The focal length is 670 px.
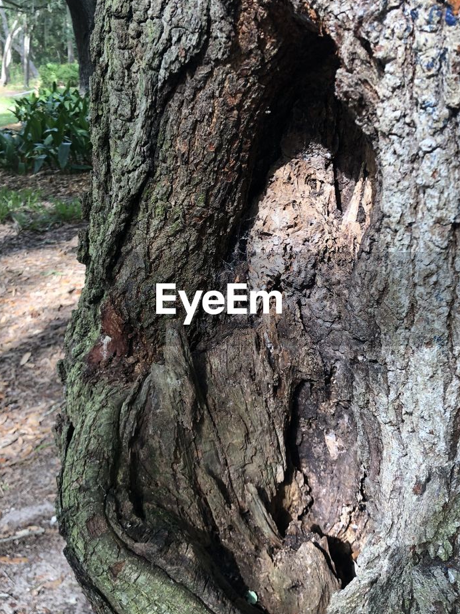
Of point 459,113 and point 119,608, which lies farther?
point 119,608

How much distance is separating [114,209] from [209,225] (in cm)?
28

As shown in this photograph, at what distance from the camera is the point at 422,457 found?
5.01 ft

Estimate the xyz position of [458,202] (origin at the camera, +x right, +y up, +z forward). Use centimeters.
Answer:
(45, 21, 133)

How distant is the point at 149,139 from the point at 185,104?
14 centimetres

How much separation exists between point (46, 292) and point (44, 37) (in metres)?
36.9

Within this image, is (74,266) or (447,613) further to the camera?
(74,266)

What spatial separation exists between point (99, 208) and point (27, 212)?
4.22 m

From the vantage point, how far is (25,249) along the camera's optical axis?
17.1 feet

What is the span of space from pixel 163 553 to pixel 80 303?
0.84 m

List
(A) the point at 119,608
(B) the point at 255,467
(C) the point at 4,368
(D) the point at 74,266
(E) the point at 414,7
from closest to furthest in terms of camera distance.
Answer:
(E) the point at 414,7
(A) the point at 119,608
(B) the point at 255,467
(C) the point at 4,368
(D) the point at 74,266

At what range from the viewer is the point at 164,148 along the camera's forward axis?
1.78 meters

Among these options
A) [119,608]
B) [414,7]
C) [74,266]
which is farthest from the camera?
[74,266]

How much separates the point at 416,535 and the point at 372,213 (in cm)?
74

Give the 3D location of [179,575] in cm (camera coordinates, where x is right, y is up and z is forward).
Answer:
(-12, -66, 163)

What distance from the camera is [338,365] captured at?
182cm

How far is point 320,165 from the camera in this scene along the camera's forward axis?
73.9 inches

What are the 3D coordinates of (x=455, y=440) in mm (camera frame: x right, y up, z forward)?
(489, -290, 1456)

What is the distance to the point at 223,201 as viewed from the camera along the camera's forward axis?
185 cm

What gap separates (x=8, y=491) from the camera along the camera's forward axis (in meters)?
2.86

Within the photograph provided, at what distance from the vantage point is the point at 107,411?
1933mm

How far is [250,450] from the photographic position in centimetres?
192

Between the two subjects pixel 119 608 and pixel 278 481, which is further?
pixel 278 481
